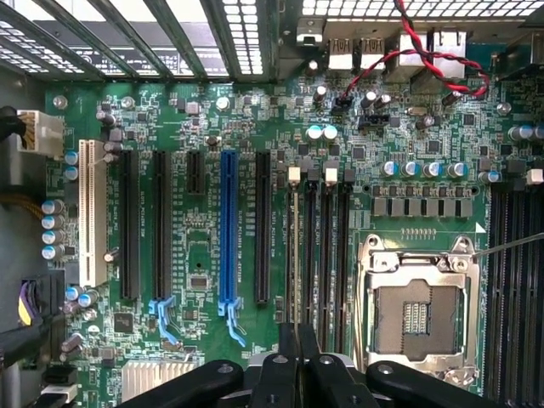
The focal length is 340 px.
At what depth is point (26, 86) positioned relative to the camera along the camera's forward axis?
19.8 centimetres

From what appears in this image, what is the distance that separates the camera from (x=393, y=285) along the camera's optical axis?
8.01 inches

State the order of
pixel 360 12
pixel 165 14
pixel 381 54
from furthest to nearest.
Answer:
pixel 381 54 > pixel 360 12 > pixel 165 14

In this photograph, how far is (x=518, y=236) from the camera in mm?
203

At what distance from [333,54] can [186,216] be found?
12.8 cm

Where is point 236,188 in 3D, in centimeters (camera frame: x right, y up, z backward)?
(-2.1, 1.2, -20.3)

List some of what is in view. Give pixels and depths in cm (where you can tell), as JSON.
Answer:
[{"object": "ram", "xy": [294, 246]}, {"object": "open CPU socket", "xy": [416, 315], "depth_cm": 20.6}]

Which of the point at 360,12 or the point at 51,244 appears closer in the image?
the point at 360,12

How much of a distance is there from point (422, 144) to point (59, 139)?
0.222 meters

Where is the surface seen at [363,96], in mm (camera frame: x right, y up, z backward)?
(56, 68, -204)

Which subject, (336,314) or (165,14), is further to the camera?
(336,314)

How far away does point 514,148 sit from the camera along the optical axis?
0.669 ft

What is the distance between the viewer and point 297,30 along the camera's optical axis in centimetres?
17.5

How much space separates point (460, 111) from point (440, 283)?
10.6 cm

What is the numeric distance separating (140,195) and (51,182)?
5.7 cm

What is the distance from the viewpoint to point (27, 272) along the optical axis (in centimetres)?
19.9

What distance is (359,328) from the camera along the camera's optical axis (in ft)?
0.678

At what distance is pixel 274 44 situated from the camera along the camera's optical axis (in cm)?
15.6
